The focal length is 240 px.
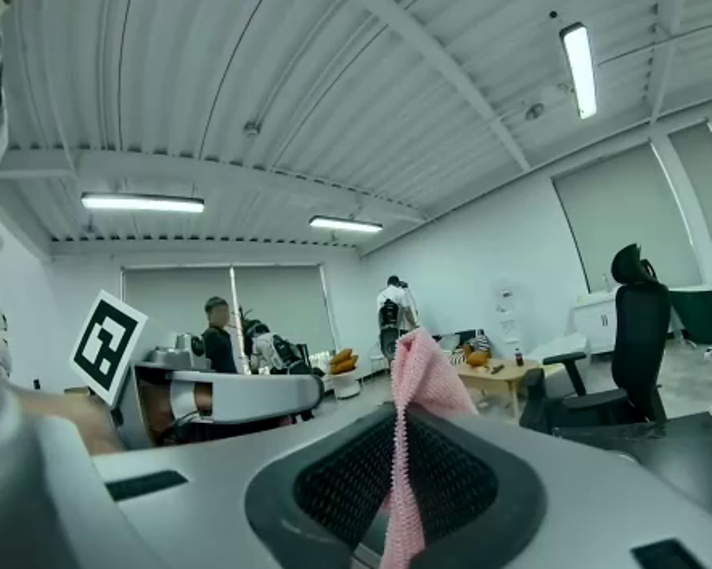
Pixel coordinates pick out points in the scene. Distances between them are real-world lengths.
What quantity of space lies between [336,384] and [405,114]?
3.804 metres

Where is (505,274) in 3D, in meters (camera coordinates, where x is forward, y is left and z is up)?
(3.078, -2.144, 0.156)

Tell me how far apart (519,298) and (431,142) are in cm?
239.3

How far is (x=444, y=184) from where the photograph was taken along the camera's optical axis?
3215 mm

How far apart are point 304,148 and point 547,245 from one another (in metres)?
3.221

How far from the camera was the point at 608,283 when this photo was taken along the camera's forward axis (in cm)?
200.5

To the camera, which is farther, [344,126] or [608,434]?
[344,126]

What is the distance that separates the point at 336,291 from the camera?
188.79 inches

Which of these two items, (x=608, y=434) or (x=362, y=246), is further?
(x=362, y=246)

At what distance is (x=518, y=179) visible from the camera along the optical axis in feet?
9.505

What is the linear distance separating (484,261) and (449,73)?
2.649 m

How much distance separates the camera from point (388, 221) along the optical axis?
13.998ft

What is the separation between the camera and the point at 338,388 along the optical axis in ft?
12.568

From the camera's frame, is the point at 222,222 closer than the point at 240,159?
No

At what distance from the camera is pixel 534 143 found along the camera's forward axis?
7.697ft

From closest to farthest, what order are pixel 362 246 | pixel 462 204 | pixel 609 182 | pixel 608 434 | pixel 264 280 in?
1. pixel 608 434
2. pixel 609 182
3. pixel 462 204
4. pixel 264 280
5. pixel 362 246

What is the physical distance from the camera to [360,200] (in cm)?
315.9

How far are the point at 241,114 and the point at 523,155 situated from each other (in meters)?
3.092

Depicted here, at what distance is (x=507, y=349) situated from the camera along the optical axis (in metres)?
2.902

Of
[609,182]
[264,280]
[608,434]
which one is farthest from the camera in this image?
[264,280]

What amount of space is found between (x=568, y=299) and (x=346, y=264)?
3968mm

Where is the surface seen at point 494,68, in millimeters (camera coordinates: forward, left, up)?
(1382, -1044, 1804)

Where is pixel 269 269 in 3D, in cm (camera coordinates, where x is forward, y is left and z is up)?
(425.8, 153.0, 26.5)
